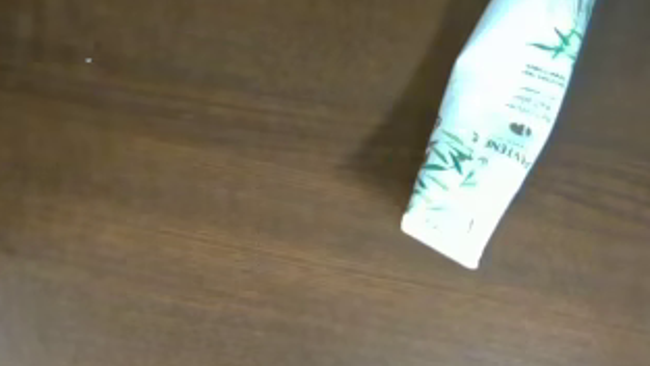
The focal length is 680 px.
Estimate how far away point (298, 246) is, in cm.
42.0
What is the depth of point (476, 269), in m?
0.426
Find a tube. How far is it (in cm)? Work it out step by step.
Location: (520, 53)
Opposite edges: (460, 56), (563, 94)
Size in pixels = sqrt((563 - 460)^2 + (94 - 56)^2) = 110 px
Real size: about 6.3 cm
Depth = focal length * real size / size in pixels = 680 * 6.3 / 110 = 38.9 cm
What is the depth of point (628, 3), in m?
0.422
